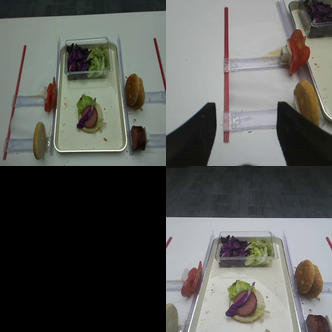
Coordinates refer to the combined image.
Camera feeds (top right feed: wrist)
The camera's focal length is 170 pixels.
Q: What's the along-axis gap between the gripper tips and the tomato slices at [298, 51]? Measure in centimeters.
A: 25.3 cm from the fingertips.
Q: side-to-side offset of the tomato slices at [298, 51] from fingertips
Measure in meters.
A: 0.113 m to the right to line up with the tomato slices at [298, 51].
